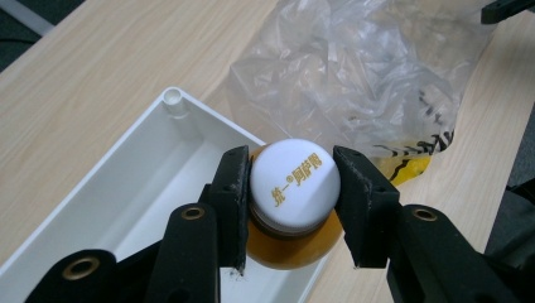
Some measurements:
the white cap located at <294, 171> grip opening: 0.030 meters.
